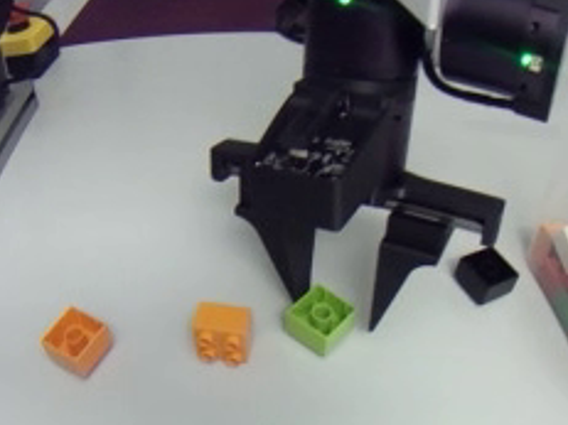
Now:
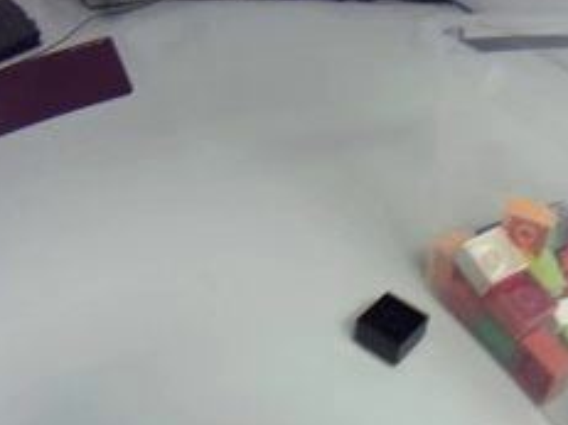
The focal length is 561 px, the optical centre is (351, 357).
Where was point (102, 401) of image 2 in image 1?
[231, 261]
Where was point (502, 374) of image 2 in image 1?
[565, 346]
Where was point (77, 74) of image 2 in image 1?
[271, 2]
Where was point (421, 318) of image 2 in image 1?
[513, 274]
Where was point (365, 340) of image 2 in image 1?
[462, 277]
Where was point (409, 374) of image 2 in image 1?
[489, 319]
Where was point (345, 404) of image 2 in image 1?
[429, 323]
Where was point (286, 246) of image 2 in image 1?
hidden
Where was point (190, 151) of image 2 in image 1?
hidden
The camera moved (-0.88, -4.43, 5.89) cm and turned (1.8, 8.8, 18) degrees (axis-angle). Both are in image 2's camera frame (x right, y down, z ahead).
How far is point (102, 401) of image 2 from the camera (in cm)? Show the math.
Match in image 1: (231, 261)
Lens distortion: too large to triangulate
Depth by eye ≈ 30.8 cm
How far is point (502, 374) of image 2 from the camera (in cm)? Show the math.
Match in image 1: (565, 346)
Lens distortion: too large to triangulate
Depth by eye ≈ 33.7 cm
